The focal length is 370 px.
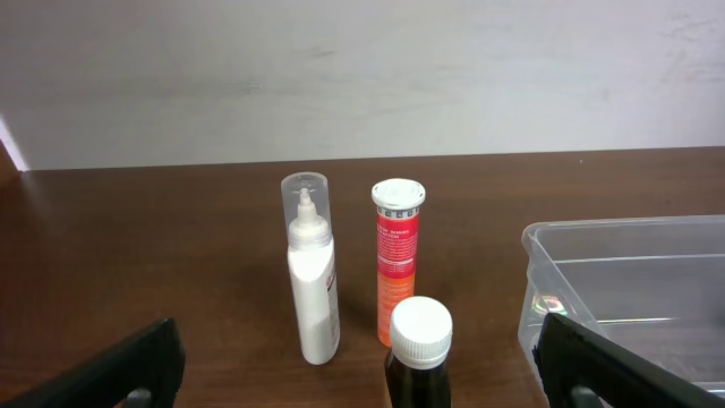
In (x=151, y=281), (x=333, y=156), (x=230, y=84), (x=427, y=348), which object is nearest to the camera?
(x=427, y=348)

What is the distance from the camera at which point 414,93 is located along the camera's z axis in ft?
1.895

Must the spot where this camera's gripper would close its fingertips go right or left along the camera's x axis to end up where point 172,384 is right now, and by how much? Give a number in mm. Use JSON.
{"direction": "left", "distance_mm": 46}

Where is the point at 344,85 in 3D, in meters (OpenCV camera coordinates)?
(-0.029, -0.184, 0.568)

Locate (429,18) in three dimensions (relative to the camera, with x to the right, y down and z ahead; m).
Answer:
(0.095, -0.267, 0.525)

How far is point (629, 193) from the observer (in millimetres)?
504

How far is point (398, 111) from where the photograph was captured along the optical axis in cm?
59.0

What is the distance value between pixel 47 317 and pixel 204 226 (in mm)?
174

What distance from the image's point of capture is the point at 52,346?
1.008ft

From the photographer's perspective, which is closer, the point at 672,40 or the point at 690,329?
the point at 690,329

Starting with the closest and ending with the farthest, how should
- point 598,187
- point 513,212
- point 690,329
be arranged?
point 690,329
point 513,212
point 598,187

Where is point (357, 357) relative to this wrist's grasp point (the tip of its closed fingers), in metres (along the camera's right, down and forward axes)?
(-0.004, 0.087, 0.195)

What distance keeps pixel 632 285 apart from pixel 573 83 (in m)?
0.401

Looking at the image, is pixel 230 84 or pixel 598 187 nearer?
pixel 598 187

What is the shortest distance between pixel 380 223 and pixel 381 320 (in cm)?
9.4

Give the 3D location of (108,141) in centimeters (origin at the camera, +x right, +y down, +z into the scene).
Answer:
(-42.1, -10.6, 60.1)

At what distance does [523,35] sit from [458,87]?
0.117 meters

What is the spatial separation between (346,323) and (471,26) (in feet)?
1.489

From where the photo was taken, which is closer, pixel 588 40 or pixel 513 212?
pixel 513 212

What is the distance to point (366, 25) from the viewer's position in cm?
52.7

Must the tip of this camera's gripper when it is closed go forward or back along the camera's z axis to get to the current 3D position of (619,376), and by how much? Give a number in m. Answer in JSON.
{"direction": "back", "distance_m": 0.029}

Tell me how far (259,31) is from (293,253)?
41.3cm

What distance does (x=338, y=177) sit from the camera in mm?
573

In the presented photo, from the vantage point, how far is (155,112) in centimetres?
58.1

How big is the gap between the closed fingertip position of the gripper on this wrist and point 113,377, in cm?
5.3

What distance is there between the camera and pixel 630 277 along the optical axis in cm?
28.5

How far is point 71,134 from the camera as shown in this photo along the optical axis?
1.951 feet
